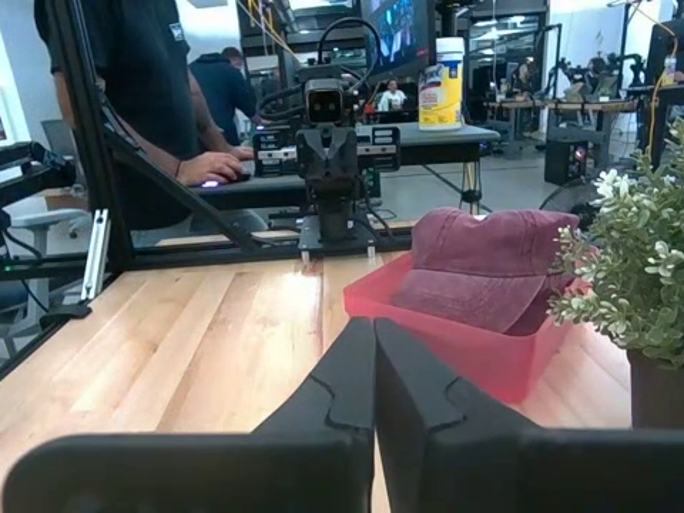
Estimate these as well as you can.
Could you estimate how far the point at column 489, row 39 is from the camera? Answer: Approximately 531.4 centimeters.
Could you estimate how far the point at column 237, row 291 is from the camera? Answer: Approximately 65.2 centimeters.
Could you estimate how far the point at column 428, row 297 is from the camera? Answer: Approximately 43.3 centimeters.
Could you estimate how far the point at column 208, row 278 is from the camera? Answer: Approximately 70.4 centimeters.
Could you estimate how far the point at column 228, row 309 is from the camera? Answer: Approximately 59.1 centimeters.
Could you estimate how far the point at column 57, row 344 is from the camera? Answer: Approximately 53.2 centimeters.
